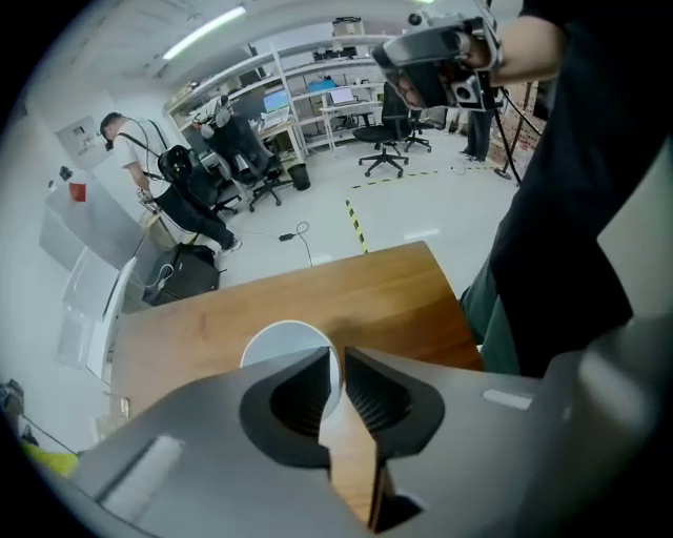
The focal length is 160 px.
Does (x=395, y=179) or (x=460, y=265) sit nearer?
(x=460, y=265)

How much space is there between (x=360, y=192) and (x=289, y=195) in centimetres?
86.1

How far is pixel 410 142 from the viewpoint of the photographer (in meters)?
2.014

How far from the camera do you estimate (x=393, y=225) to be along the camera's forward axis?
1.307 m

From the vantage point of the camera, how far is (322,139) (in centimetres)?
243.8

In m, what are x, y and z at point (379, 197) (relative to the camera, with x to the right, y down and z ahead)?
(0.432, -0.704, 1.523)

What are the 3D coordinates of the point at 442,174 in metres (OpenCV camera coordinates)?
(1.310, -1.128, 1.595)

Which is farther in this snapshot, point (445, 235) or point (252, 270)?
point (252, 270)

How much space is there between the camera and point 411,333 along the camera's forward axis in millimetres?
169

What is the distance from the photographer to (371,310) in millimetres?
193

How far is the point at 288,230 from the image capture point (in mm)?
1497

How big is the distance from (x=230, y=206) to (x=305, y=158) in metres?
1.459

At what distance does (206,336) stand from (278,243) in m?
1.322

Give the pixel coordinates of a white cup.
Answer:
[274,345]

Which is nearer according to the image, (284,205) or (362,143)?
(284,205)

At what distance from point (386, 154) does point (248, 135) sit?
5.100 feet

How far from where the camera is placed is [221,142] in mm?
1081

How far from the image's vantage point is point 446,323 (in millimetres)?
165
